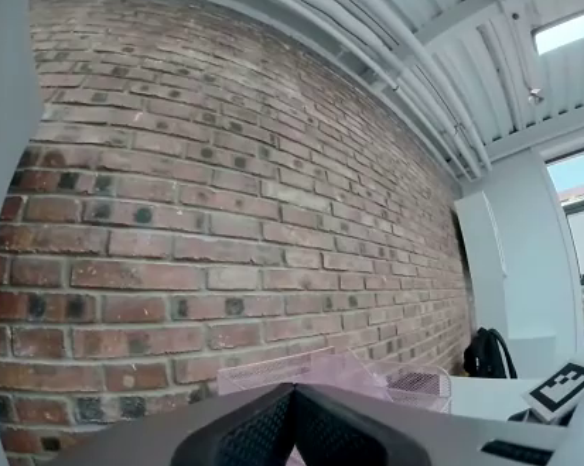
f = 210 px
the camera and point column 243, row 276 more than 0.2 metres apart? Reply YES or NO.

YES

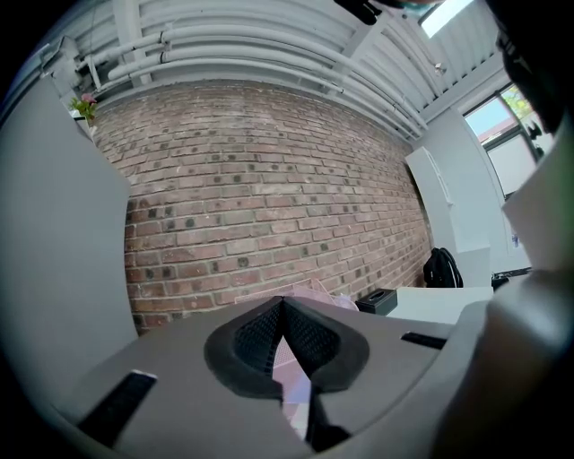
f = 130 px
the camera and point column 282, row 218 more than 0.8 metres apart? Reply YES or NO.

NO

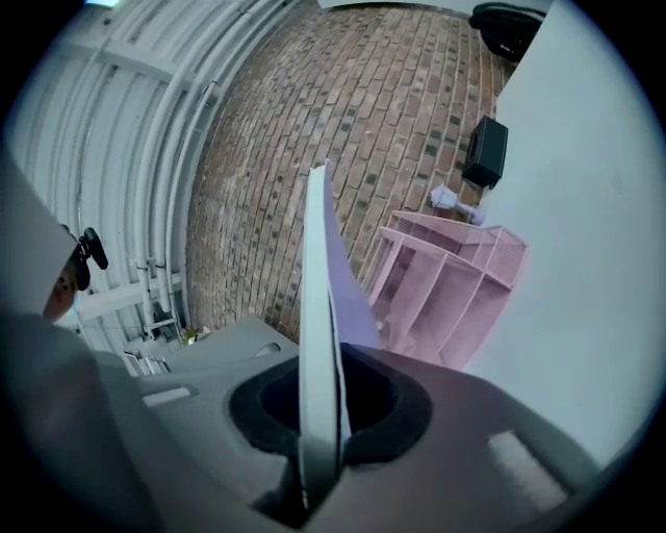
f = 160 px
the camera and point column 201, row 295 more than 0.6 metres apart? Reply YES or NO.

YES

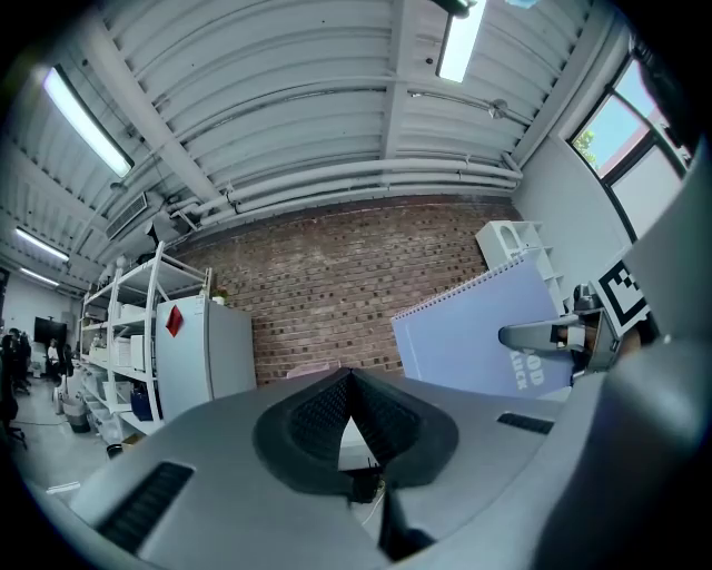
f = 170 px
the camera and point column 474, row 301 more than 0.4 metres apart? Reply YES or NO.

NO

